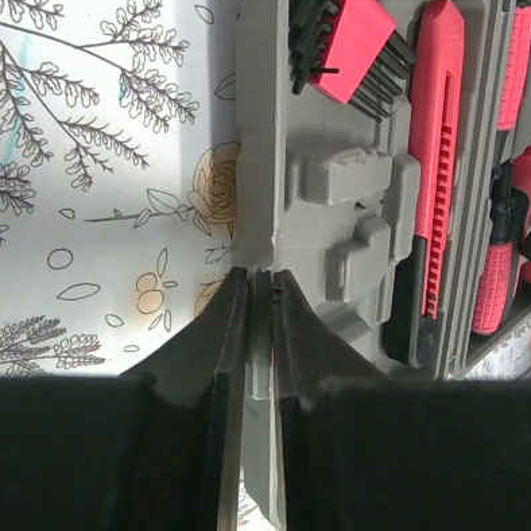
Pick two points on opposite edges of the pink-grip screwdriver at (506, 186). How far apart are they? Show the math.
Physical size ≈ 16.9 cm
Edge pixels: (488, 333), (529, 2)
Size in the image = √((529 − 488)² + (333 − 2)²) = 334 px
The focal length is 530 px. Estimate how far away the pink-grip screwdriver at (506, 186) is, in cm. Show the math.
Distance = focal length × physical size ÷ size in the image = 530 × 16.9 ÷ 334 = 26.8 cm
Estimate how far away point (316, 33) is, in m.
0.153
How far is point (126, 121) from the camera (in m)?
0.133
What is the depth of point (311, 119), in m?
0.174
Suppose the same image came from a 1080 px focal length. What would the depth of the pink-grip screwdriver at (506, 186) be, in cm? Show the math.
Distance = focal length × physical size ÷ size in the image = 1080 × 16.9 ÷ 334 = 54.6 cm
